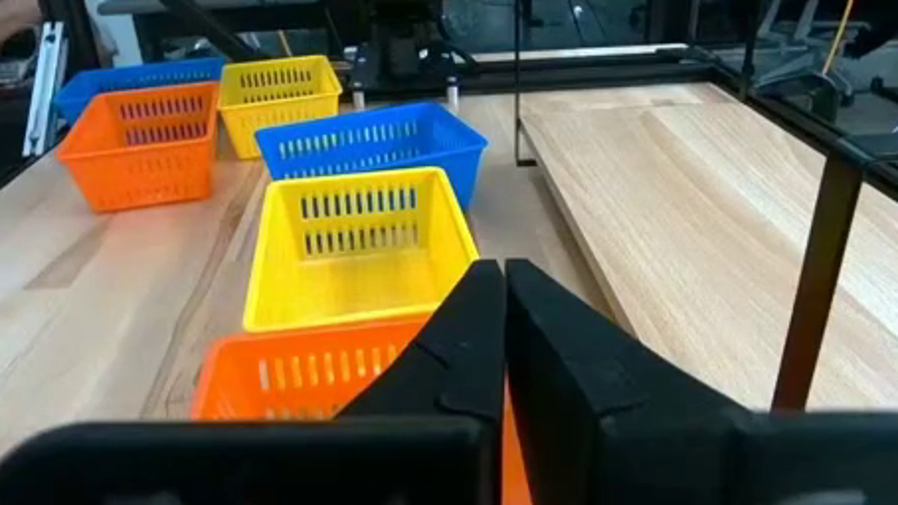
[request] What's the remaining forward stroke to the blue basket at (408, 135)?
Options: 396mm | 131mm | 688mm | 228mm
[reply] 396mm
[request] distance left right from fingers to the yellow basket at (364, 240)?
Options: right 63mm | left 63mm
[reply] left 63mm
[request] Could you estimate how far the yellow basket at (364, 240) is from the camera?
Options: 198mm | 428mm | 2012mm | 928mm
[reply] 428mm
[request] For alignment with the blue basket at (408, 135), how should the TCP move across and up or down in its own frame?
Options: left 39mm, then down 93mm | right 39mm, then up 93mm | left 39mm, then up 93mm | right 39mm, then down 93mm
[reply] left 39mm, then down 93mm
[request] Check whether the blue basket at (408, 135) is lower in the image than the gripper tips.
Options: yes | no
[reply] no
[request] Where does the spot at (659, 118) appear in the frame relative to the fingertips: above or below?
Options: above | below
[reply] above
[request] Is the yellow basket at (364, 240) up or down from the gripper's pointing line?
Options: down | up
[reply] down
